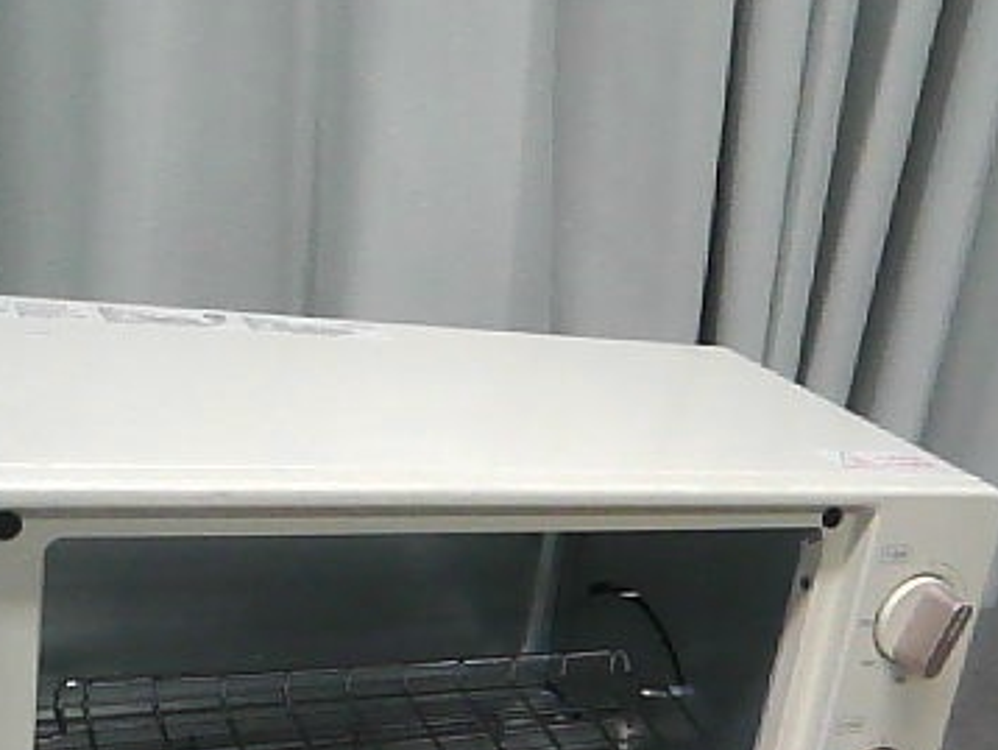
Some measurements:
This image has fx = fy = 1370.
Suppose the image is rotated so its left edge becomes the top edge. Would the knob at pixel (918,625) be below or above the oven at pixel (288,606)?
a) above
b) below
Answer:
b
Moving leftward in the image from the knob at pixel (918,625), is the gripper heading toward or away from the oven at pixel (288,606)?
a) away from
b) toward
Answer:
b
